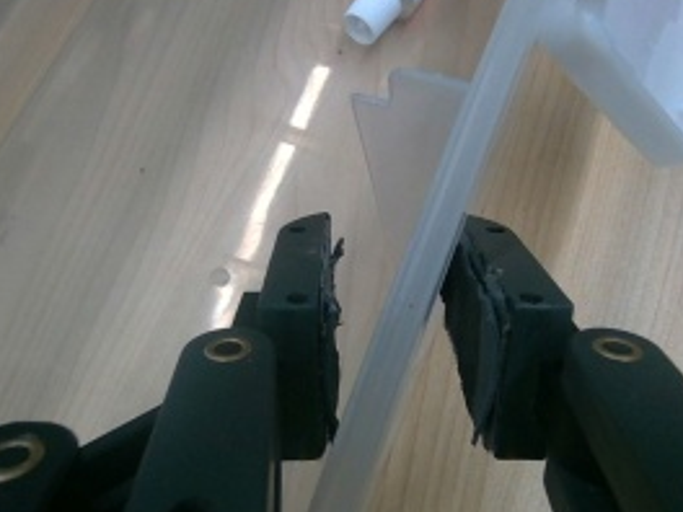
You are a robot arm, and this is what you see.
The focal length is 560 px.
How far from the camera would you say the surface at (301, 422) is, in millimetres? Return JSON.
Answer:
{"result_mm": 83}
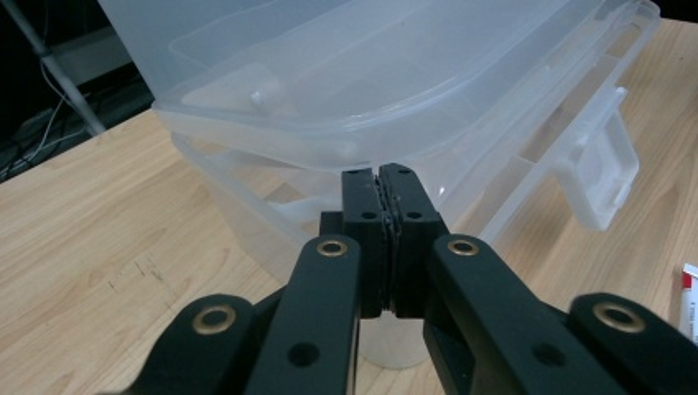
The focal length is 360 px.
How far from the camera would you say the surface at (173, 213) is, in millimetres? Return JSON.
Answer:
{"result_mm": 299}
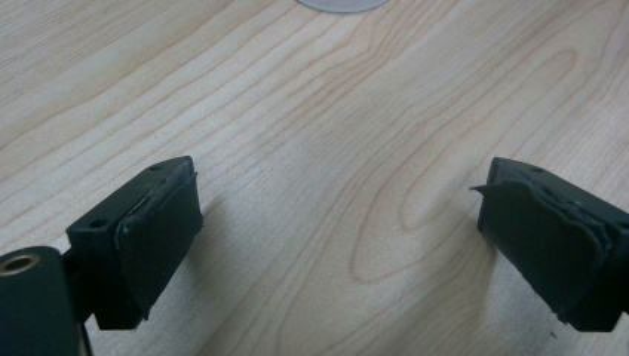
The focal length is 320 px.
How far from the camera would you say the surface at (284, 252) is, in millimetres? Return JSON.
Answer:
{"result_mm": 95}
